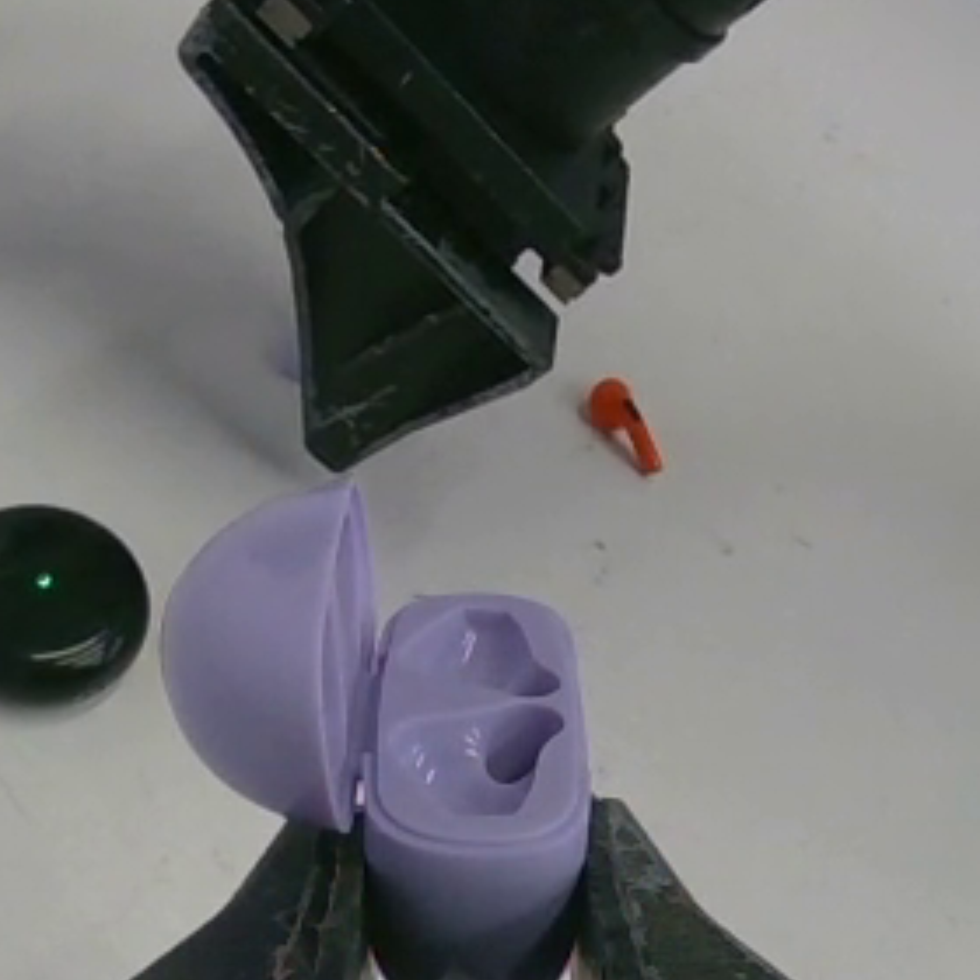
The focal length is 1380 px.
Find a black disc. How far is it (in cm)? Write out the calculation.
Position in the image: (40, 600)
Edges: (38, 509), (38, 701)
Span in the image = 701 - 509 = 192 px
Real span ≈ 4.5 cm
Distance from the camera = focal length * real span / span in the image = 1380 * 4.5 / 192 = 32.3 cm
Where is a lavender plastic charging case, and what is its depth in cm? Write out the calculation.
Position in the image: (435, 736)
Edges: (241, 519), (565, 906)
Span in the image = sqrt((565 - 241)^2 + (906 - 519)^2) = 505 px
Real span ≈ 4.6 cm
Distance from the camera = focal length * real span / span in the image = 1380 * 4.6 / 505 = 12.6 cm
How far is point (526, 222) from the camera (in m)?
0.287
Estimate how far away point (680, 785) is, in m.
0.366
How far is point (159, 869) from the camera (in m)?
0.305
